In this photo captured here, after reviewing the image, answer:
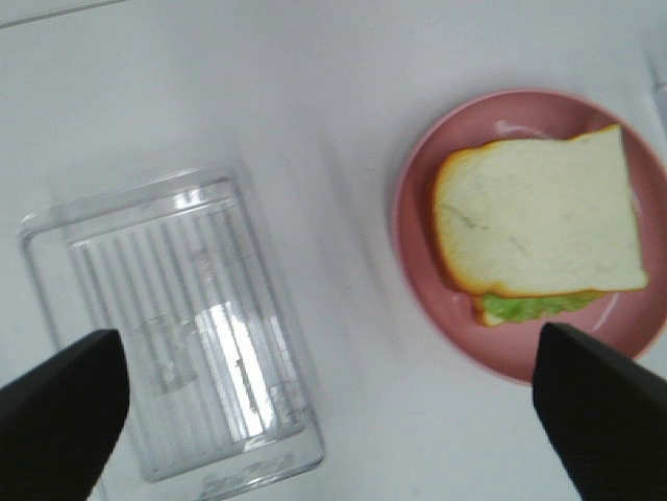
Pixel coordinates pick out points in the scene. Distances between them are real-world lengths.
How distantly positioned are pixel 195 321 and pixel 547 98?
0.29 metres

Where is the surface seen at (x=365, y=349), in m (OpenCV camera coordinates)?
(0.024, 0.087, 0.369)

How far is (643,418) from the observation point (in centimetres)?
8.5

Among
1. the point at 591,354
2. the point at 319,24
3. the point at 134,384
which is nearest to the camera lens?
the point at 591,354

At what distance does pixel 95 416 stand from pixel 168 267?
0.27 m

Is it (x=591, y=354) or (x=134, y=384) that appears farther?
(x=134, y=384)

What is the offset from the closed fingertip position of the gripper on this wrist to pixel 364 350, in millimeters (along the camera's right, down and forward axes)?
(24, 56, 248)

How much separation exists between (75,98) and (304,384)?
25.8cm

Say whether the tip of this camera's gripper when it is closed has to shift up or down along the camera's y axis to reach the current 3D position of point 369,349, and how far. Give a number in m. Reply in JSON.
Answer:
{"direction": "down", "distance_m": 0.055}

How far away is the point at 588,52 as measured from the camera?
401mm

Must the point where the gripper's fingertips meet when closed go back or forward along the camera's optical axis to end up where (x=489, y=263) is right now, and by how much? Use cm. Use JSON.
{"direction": "forward", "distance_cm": 20.3}

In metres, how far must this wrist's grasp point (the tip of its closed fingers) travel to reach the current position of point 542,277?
0.24

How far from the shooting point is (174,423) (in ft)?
1.16

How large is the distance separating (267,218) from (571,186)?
8.05 inches

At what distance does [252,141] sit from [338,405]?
19.8cm

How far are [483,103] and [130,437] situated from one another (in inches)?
13.13

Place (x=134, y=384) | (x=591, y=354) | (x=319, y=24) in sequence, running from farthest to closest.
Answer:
(x=319, y=24) > (x=134, y=384) > (x=591, y=354)

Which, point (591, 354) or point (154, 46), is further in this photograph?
point (154, 46)

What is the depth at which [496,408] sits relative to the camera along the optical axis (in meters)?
0.37

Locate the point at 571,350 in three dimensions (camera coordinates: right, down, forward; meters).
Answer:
(0.049, 0.025, 0.105)

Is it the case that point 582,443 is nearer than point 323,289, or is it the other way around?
point 582,443

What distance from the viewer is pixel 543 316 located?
367mm

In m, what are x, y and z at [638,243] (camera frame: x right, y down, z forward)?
(0.198, 0.010, 0.335)

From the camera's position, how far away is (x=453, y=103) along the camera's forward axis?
1.275 feet

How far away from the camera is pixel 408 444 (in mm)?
366

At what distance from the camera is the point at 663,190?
369mm

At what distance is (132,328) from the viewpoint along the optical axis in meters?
0.36
